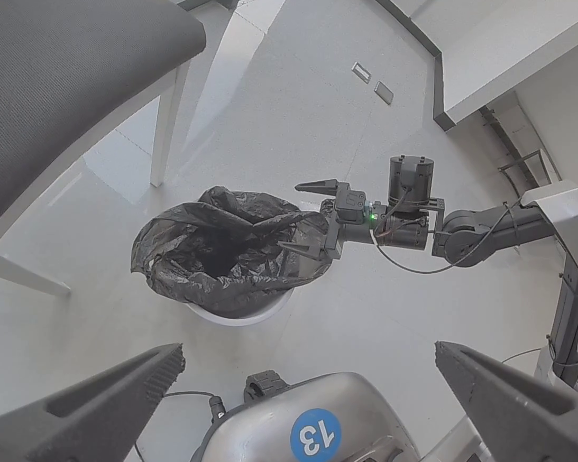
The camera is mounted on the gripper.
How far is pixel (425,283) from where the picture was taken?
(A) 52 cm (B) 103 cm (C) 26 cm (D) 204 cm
B
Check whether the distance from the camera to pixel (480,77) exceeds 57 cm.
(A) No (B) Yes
B
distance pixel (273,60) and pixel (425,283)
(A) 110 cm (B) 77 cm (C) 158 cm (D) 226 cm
A
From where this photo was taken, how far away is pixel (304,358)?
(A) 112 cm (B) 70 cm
B
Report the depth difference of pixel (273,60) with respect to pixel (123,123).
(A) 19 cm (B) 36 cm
B
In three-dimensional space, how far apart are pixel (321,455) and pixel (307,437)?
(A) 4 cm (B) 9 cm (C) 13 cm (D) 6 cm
A
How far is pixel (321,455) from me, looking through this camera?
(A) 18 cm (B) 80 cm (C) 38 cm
C
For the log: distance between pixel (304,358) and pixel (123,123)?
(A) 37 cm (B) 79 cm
B
